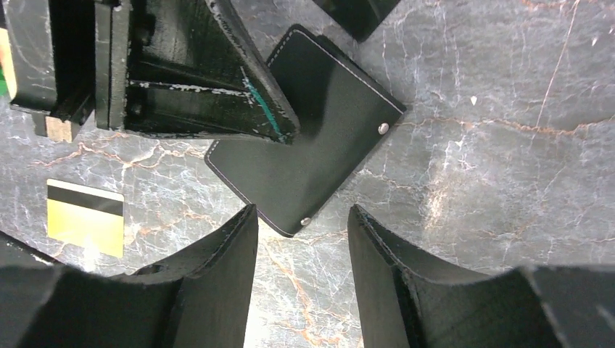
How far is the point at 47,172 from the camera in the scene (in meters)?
0.272

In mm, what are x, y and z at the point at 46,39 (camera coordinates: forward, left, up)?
(91, 76, 40)

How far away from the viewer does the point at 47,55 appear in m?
0.094

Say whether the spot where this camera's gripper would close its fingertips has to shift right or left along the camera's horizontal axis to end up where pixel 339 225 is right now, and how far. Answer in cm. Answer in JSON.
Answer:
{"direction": "right", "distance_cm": 2.3}

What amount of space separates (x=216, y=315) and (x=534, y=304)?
7.0cm

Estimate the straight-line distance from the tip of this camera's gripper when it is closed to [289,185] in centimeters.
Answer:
4.0

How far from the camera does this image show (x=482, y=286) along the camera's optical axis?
41 millimetres

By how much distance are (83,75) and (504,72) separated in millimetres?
193

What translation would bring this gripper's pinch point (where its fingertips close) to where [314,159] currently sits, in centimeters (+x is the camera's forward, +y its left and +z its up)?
(3.2, -0.6, 2.6)

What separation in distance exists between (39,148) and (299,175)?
24.6cm

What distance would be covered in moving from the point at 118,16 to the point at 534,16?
0.186 metres

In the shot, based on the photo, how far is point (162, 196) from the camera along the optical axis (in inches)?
9.35

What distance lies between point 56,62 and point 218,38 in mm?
54

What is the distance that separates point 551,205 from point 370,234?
12.4 cm

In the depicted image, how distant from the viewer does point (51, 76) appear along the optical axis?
0.098 meters

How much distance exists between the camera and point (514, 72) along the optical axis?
0.530 ft

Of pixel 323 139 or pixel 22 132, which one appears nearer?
pixel 323 139

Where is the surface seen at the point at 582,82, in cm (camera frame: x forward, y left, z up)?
(15.4, -13.7, 4.6)

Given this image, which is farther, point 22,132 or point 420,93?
point 22,132

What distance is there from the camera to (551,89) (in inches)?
6.21

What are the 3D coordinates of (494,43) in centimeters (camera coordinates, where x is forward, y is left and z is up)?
(16.3, -9.9, 6.9)

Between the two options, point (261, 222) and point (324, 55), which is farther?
point (261, 222)

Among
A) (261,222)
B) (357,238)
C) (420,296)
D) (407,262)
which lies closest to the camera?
(420,296)

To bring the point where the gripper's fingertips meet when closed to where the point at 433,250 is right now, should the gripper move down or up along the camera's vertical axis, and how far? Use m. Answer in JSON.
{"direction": "down", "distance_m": 0.028}

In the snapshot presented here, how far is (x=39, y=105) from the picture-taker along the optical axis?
101 mm

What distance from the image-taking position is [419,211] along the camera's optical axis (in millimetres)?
183

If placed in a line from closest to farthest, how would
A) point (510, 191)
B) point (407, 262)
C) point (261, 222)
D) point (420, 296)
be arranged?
point (420, 296)
point (407, 262)
point (510, 191)
point (261, 222)
